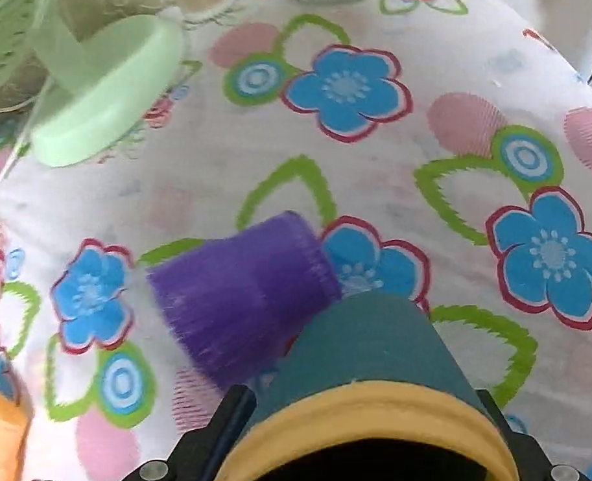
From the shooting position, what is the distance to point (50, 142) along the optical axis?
0.297 meters

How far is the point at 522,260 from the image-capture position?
7.63 inches

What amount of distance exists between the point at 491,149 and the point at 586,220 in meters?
0.075

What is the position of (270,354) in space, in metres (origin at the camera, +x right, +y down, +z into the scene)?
(-0.012, 0.047, 0.162)

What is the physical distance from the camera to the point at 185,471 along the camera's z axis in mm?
73

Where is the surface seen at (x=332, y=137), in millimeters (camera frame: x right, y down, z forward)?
(22, -66, 248)

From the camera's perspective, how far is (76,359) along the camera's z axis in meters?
0.230

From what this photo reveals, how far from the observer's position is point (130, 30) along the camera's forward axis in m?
0.320

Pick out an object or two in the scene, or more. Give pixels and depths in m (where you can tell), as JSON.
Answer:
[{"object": "table", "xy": [417, 52], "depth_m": 0.267}, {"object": "teal cup", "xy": [371, 356]}, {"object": "purple cup", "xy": [241, 291], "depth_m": 0.156}]

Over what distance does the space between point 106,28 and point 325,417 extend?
0.424 metres

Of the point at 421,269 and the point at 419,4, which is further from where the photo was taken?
the point at 419,4

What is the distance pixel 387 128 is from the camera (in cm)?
24.3

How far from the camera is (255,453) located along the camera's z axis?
5.9 centimetres

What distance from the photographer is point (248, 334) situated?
0.154 m

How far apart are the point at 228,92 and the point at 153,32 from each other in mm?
115

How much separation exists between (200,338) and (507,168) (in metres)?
0.197

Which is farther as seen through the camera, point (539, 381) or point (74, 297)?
point (74, 297)

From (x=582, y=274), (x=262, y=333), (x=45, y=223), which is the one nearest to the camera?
(x=262, y=333)
